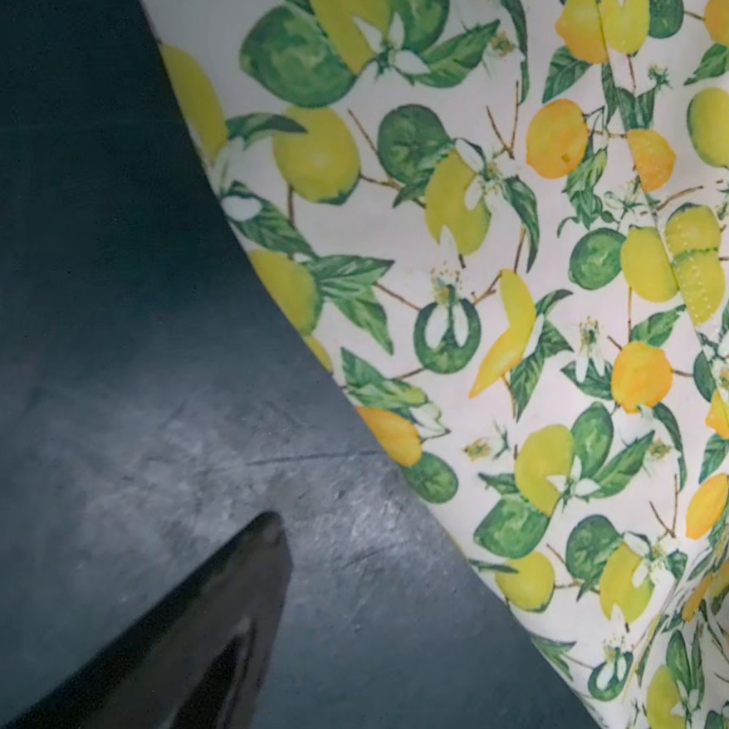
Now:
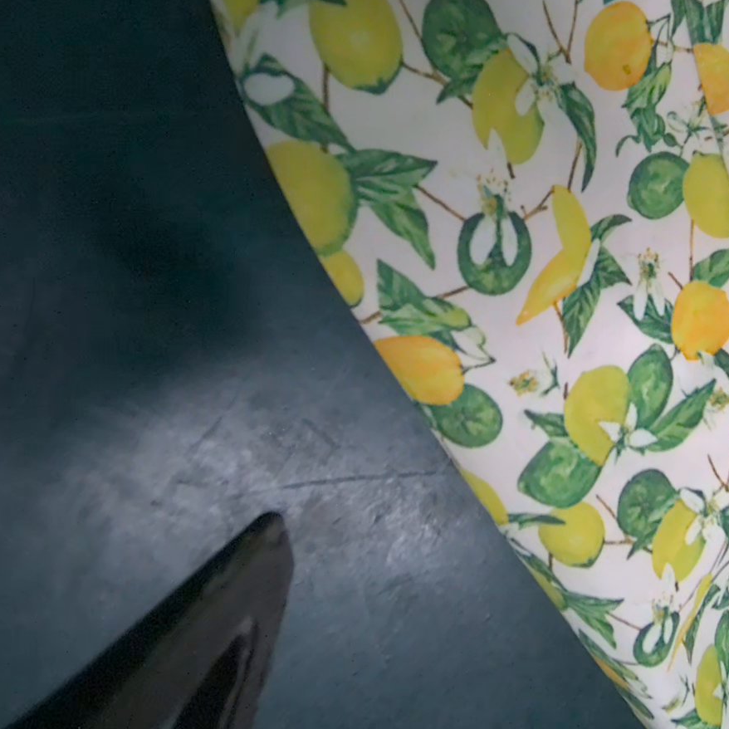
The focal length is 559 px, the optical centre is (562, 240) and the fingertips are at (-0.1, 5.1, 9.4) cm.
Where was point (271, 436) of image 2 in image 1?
[235, 416]
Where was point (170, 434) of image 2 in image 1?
[139, 415]
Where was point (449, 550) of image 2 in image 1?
[412, 526]
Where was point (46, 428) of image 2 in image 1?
[23, 408]
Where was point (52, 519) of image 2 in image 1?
[30, 493]
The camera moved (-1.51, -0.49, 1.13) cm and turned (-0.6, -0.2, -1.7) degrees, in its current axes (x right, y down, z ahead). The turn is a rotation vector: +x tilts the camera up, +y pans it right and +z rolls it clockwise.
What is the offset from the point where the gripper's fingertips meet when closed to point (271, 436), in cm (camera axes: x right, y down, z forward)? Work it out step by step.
Match in image 1: (235, 416)
Lens distortion: small
Corrected for the turn = (235, 416) rotated by (0.6, 0.2, 1.7) degrees = (234, 400)
Shift in x = 234 - 271 = -37 px
Pixels from centre = 234 - 562 = -328 px
Depth = (focal length * move right - pixels from centre * move ahead) / shift = (559 * (-1.51) - (-328) * 1.13) / (-37) = (-844.09 - (-370.64)) / (-37) = -473.45 / (-37) = 12.8 cm
Right of the camera ≈ -6.7 cm
Down from the camera ≈ 4.2 cm
Offset = (right, down, depth) - fingertips = (-6.7, 4.2, 12.8) - (-0.1, 5.1, 9.4) = (-6.6, -0.9, 3.4) cm
If I closed now, would that point be between the fingertips? no
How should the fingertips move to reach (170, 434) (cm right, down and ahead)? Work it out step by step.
Match in image 1: (139, 415)
Lens distortion: small
Corrected for the turn = (139, 415) rotated by (0.6, 0.2, 1.7) degrees = (138, 396)
Shift in y = 396 - 434 = -38 px
Pixels from centre = 396 - 240 = 156 px
Depth = (focal length * move down - pixels from centre * move ahead) / shift = (559 * (-0.49) - 156 * 1.13) / (-38) = (-273.91 - 176.28) / (-38) = -450.19 / (-38) = 11.8 cm
Right of the camera ≈ -8.3 cm
Down from the camera ≈ 3.9 cm
Offset = (right, down, depth) - fingertips = (-8.3, 3.9, 11.8) - (-0.1, 5.1, 9.4) = (-8.2, -1.2, 2.4) cm
If I closed now, would that point be between the fingertips? no
